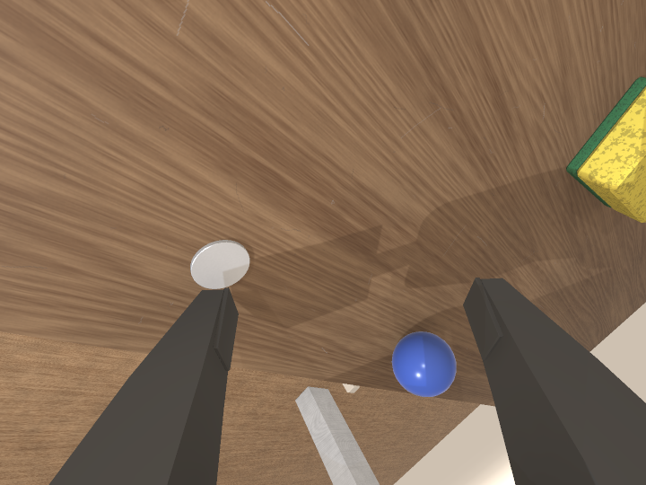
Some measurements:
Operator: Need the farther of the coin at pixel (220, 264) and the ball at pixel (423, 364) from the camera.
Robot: The ball.
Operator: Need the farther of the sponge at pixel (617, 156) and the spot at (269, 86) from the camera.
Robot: The sponge at pixel (617, 156).
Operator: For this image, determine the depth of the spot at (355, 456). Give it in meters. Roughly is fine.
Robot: 1.82 meters.
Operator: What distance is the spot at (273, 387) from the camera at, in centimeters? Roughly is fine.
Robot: 189 centimeters.
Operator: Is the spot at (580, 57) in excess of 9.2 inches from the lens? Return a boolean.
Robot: False
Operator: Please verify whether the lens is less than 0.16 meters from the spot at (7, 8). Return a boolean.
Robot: True
